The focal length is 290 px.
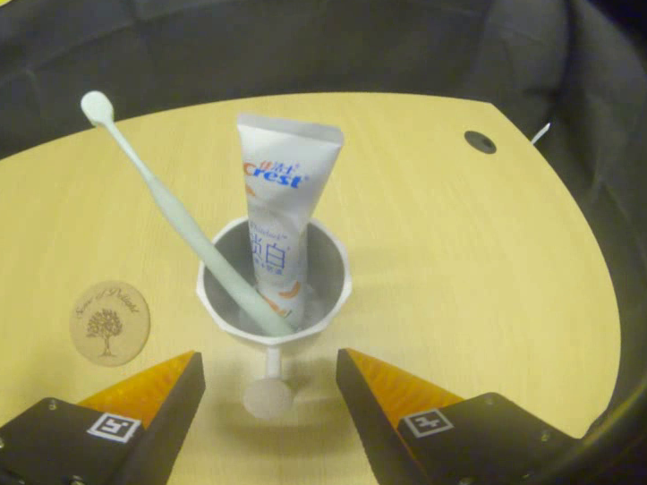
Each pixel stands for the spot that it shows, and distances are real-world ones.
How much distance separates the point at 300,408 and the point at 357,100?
46.6cm

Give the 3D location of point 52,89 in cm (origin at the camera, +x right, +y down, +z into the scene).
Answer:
(-52.6, -38.3, 32.6)

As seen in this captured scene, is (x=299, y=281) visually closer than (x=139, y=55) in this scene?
Yes

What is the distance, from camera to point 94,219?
0.815 feet

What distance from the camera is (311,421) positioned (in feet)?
0.573

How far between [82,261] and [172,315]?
0.124 metres

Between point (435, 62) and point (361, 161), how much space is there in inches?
13.97

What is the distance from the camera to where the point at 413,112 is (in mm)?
419

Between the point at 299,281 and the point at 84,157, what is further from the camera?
the point at 84,157

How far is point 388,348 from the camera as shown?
0.696 ft

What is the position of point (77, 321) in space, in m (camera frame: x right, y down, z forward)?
(-0.211, 0.079, 0.182)

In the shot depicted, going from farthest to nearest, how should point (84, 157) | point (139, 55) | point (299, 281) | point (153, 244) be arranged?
1. point (139, 55)
2. point (84, 157)
3. point (153, 244)
4. point (299, 281)

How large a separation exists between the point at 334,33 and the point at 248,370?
0.546m

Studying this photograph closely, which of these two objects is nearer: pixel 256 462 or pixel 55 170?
pixel 256 462

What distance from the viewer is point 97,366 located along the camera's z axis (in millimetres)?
167

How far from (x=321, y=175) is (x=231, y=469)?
22.3cm

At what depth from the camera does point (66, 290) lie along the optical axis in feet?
0.649

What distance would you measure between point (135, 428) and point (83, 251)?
25.7 centimetres

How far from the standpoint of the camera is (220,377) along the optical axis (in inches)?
7.27

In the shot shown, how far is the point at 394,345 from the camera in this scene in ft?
0.702

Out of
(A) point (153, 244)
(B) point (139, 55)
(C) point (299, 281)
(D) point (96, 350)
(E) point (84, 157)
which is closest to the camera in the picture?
(C) point (299, 281)

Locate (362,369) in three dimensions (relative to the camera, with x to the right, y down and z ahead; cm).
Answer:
(2.1, 6.6, 12.6)

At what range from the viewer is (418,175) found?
325 mm
